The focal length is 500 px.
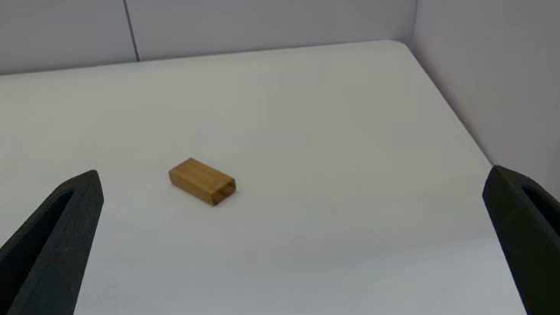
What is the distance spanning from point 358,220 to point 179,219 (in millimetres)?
147

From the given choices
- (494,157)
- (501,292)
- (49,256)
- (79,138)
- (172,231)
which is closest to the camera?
(49,256)

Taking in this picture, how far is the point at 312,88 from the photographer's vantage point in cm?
59.4

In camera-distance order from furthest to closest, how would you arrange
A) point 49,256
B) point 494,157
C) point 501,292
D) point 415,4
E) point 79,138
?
point 415,4 → point 79,138 → point 494,157 → point 501,292 → point 49,256

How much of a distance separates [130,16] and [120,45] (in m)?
0.042

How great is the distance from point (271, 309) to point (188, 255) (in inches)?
3.31

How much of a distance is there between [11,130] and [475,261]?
49.8cm

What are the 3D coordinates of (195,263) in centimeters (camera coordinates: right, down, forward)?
(-6.4, 8.0, 36.4)

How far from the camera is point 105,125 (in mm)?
547

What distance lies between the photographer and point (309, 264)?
35.9 cm

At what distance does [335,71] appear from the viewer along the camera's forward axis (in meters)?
0.631

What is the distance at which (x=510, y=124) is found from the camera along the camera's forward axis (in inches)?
16.59

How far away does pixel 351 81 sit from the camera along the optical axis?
60.5 cm

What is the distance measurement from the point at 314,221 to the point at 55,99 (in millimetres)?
391

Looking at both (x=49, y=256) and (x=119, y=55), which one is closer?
(x=49, y=256)

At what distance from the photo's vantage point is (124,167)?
47.6cm

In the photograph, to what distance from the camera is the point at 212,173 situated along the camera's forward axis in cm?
43.5

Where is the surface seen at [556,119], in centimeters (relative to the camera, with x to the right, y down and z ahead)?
(18.7, -2.5, 35.3)

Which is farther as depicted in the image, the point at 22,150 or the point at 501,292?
the point at 22,150

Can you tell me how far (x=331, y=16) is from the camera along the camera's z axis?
0.671 metres

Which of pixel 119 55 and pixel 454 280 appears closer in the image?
pixel 454 280

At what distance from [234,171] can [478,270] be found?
0.732ft

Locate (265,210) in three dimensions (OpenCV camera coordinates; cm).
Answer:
(-1.3, 4.5, 41.3)
